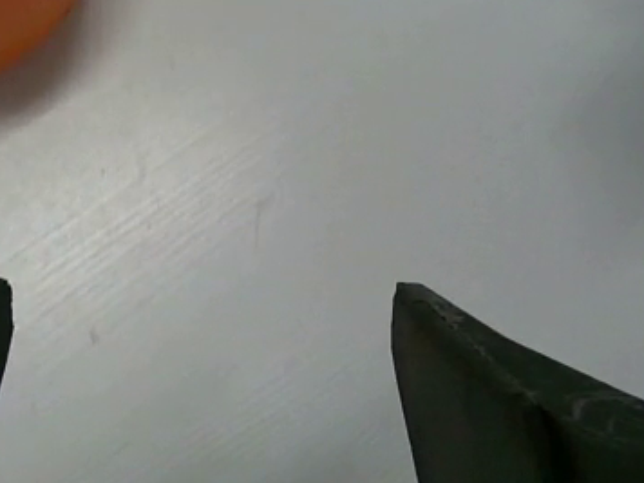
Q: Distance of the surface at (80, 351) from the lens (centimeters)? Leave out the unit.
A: 31.6
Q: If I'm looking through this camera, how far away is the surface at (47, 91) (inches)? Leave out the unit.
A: 13.0
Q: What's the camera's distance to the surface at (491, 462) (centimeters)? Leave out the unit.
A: 9.8
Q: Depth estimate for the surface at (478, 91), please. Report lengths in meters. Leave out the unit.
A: 0.384
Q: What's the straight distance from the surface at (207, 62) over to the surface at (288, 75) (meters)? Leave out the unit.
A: 0.042
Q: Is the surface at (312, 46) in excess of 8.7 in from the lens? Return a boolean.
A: True
